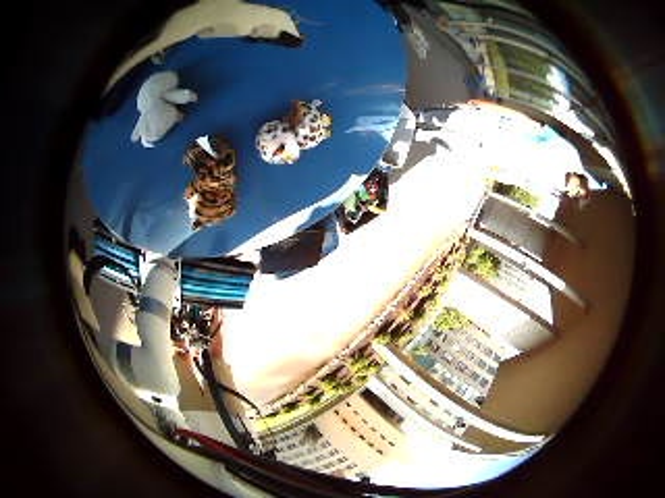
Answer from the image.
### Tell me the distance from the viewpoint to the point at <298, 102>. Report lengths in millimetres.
226 mm

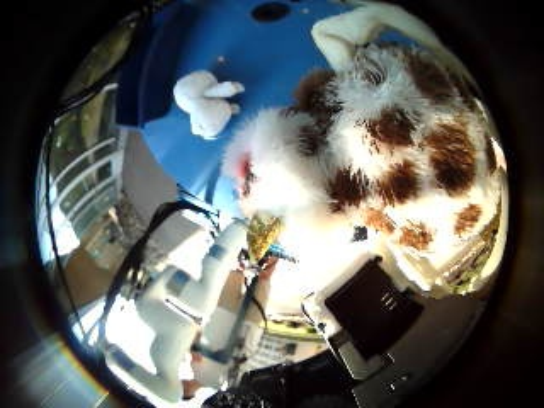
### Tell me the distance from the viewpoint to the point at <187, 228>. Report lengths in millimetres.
2017 mm

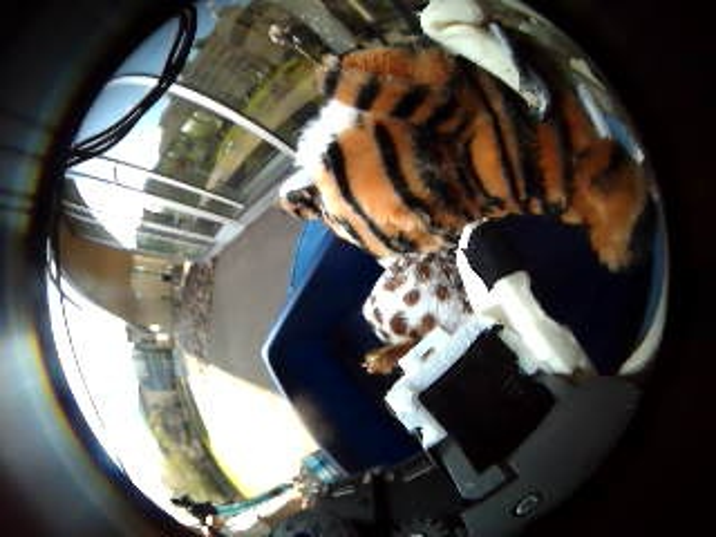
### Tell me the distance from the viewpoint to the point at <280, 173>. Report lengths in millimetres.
1515 mm

